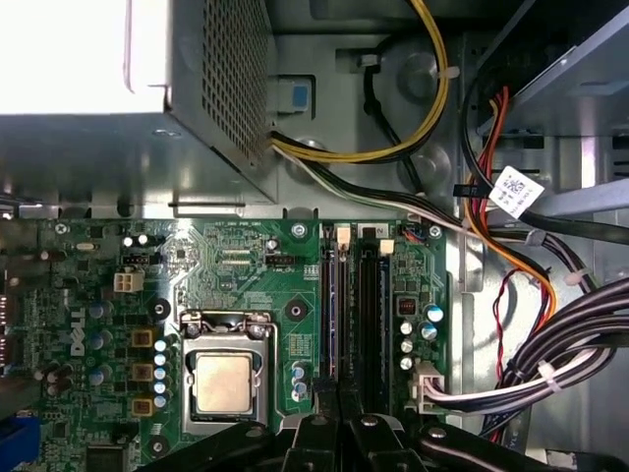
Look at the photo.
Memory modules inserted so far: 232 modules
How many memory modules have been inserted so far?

So far, 232 modules have been inserted.

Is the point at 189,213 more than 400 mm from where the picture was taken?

No

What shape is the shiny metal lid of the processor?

Roughly square

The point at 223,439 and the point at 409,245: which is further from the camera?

The point at 409,245

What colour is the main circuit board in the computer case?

The main circuit board is green.

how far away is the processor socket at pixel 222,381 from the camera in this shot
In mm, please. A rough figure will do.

204 mm

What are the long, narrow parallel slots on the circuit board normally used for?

Holding memory modules

